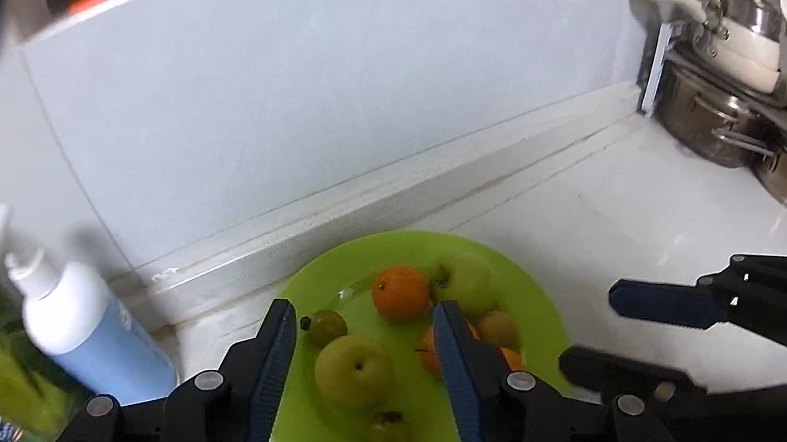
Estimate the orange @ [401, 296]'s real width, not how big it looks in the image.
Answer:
39 mm
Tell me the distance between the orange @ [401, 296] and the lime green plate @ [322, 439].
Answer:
110 mm
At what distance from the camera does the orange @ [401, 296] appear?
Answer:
256 mm
